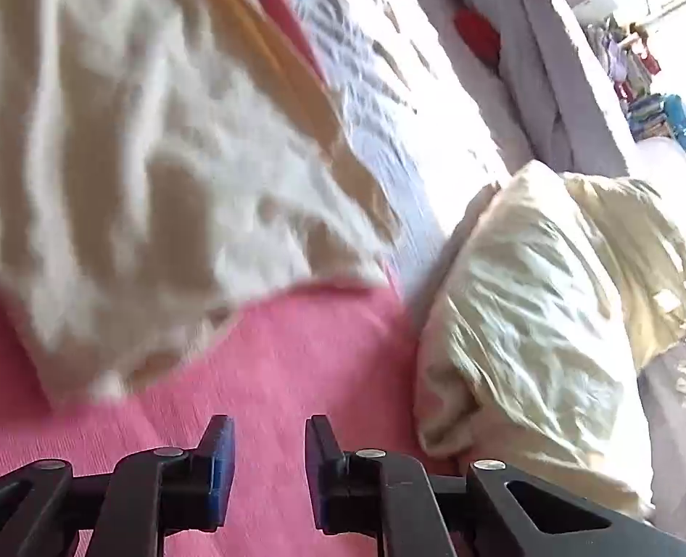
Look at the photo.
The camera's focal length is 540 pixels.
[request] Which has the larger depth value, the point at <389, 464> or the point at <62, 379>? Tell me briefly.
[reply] The point at <62, 379>, by depth.
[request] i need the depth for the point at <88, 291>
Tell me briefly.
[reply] It's 16.4 centimetres away.
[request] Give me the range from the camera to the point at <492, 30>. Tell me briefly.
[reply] Somewhere near 78.9 centimetres.
